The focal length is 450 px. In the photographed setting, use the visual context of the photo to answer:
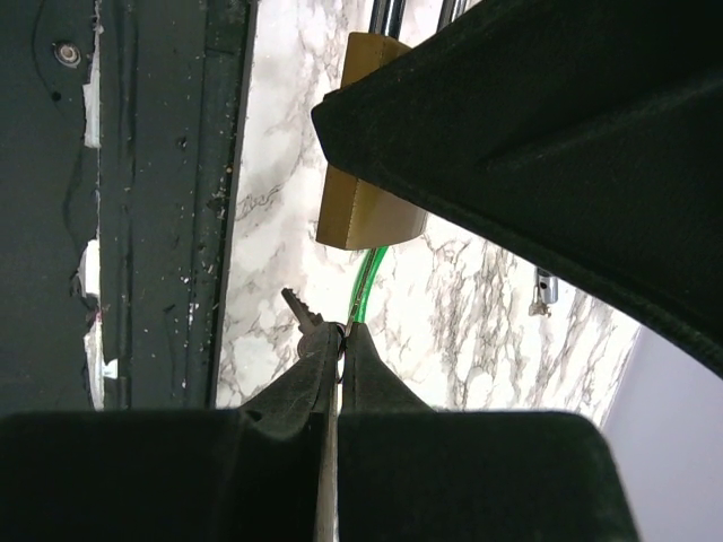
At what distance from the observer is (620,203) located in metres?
0.068

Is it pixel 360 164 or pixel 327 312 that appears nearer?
pixel 360 164

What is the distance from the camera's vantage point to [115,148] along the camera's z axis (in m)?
0.274

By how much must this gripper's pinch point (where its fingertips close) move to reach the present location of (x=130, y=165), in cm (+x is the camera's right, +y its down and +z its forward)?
(-14.4, -8.9, 13.3)

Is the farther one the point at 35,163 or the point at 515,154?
the point at 35,163

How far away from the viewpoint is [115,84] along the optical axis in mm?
262

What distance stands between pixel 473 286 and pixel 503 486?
18.59 inches

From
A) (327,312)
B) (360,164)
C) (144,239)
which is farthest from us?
(327,312)

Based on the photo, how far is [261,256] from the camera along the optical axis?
0.349 metres

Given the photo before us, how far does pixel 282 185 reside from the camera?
1.111ft

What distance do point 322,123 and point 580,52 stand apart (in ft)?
0.157

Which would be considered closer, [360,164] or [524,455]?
[524,455]

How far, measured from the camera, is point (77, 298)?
0.289 metres

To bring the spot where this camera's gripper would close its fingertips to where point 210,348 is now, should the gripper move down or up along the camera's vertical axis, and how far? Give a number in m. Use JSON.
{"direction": "down", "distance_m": 0.041}

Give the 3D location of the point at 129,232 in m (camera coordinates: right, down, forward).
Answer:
(-0.157, -0.028, 0.295)

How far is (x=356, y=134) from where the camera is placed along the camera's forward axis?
0.285 feet

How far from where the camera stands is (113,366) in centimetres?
31.8

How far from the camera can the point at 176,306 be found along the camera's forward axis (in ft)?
1.082

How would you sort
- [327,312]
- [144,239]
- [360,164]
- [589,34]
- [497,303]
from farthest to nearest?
[497,303], [327,312], [144,239], [360,164], [589,34]

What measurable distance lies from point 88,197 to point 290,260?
0.486ft

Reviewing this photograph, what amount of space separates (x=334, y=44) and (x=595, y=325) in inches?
22.19

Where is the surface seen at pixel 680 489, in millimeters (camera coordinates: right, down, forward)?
(512, 350, 710)

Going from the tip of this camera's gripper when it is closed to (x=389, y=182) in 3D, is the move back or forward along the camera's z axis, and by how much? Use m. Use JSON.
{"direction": "back", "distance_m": 0.063}

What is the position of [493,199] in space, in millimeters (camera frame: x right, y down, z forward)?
(23, -13, 78)

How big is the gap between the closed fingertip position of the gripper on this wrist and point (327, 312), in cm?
25.3

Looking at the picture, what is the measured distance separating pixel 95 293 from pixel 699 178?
32.6cm
